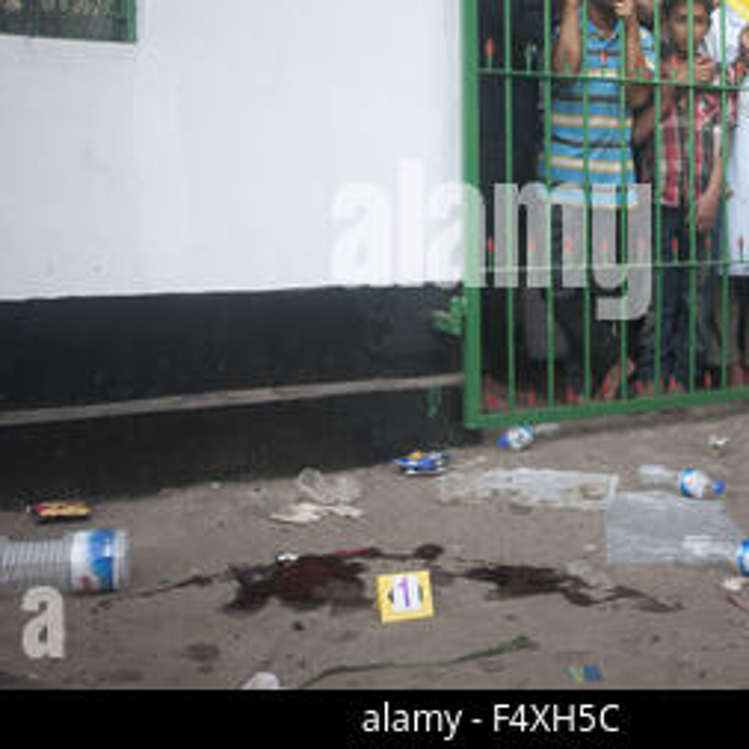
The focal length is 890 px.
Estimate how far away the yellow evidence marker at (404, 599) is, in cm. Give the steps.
Edges: (375, 596), (432, 596)
True span across the view ~ 13.0 cm
Span in the image = 432 - 375 = 57 px
Distance = focal length * true span / span in the image = 890 * 13.0 / 57 = 203.0 cm
